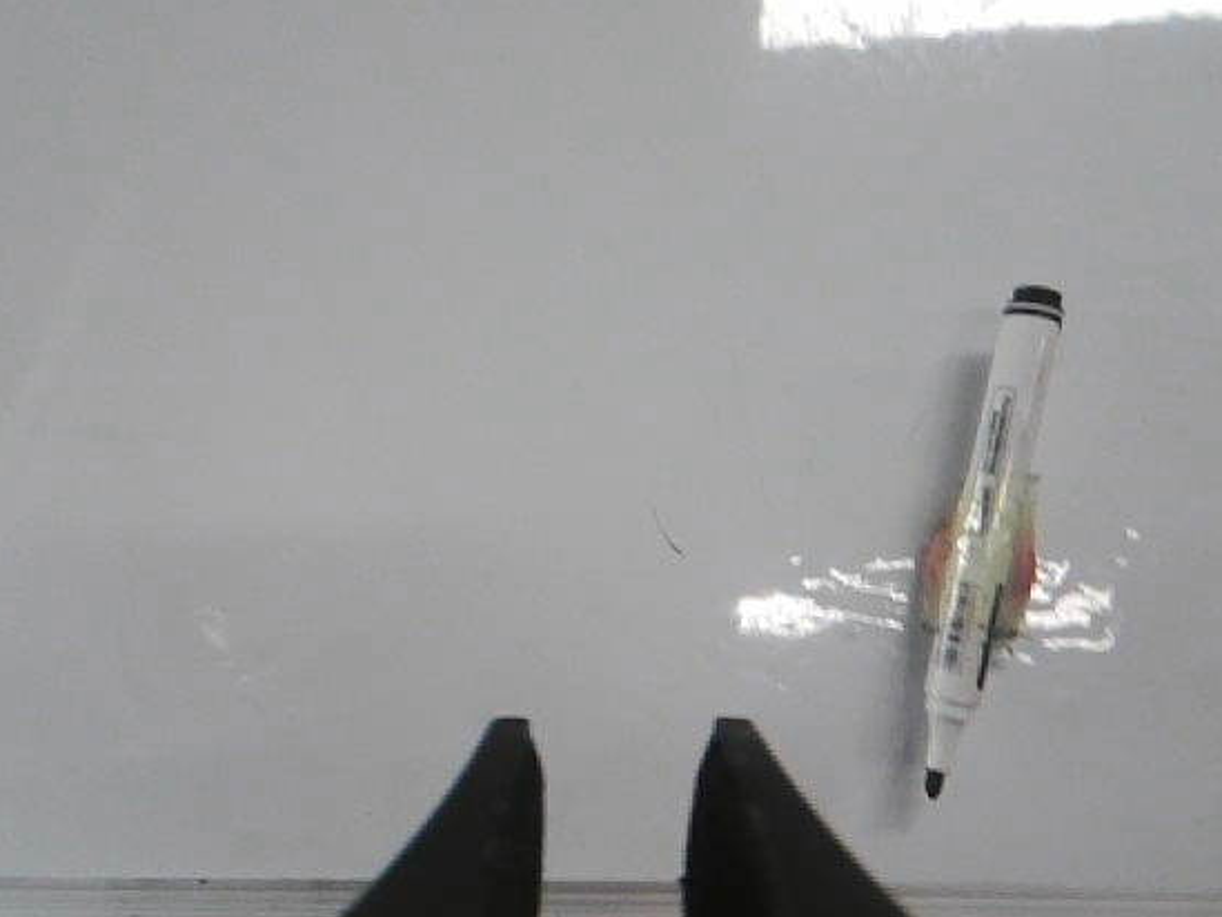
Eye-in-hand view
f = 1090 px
Work out how long the white marker at pixel (1000, 472) is. Use centimetres. Answer in JSON.

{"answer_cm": 14.1}

please estimate depth for the whiteboard at pixel (406, 372)
Use centimetres. Answer in JSON.

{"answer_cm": 32.4}

